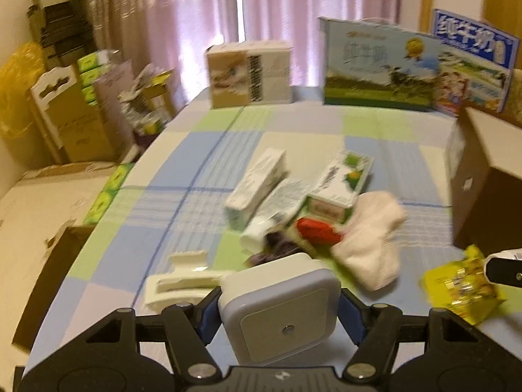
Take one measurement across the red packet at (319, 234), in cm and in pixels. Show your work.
Physical size: about 4.5 cm
Edges: (296, 227), (340, 240)
Size in pixels = sqrt((340 - 296)^2 + (240 - 227)^2) = 46 px
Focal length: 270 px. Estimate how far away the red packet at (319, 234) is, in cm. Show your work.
Depth = focal length * physical size / size in pixels = 270 * 4.5 / 46 = 26.4 cm
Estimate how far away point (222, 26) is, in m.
1.171
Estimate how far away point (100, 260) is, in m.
0.280
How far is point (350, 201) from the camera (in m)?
0.305
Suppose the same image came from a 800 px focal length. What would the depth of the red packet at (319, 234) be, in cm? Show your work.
Depth = focal length * physical size / size in pixels = 800 * 4.5 / 46 = 78.3 cm
